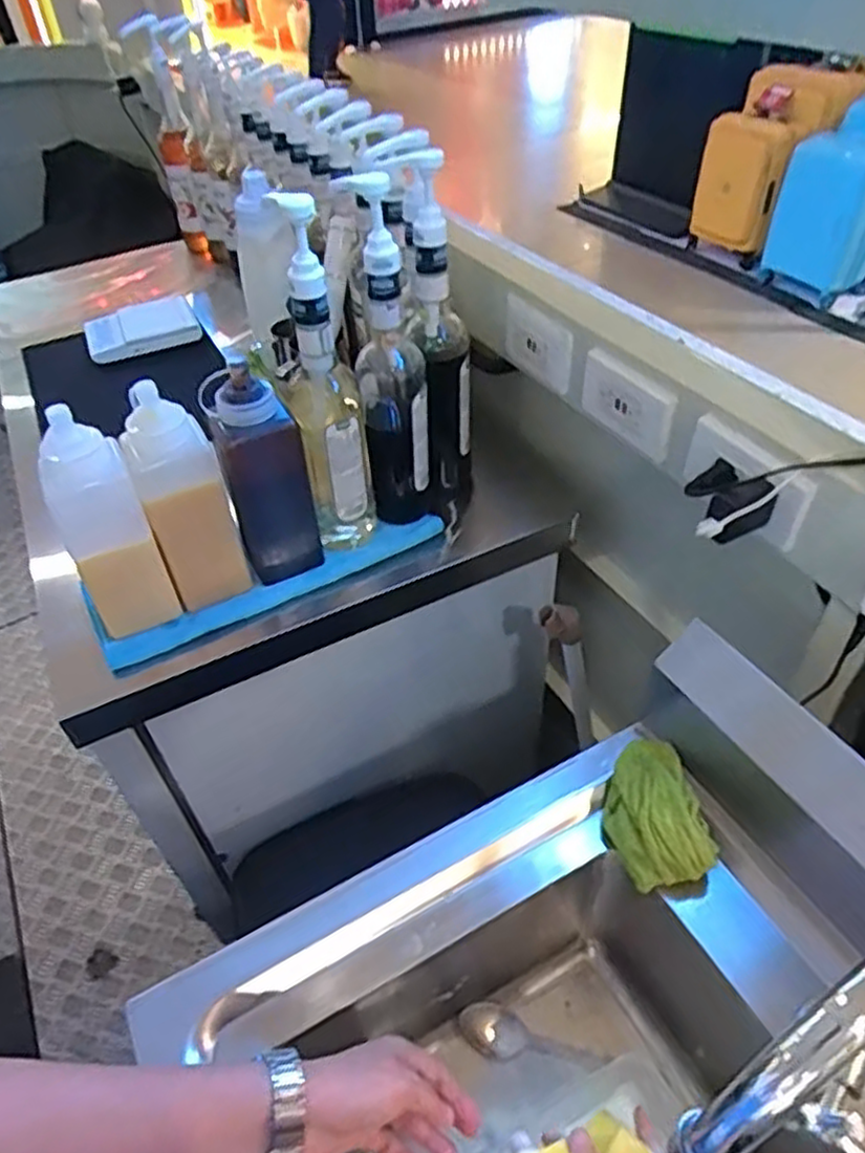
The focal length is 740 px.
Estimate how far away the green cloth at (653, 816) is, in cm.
58.7
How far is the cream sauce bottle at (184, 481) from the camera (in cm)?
75.8
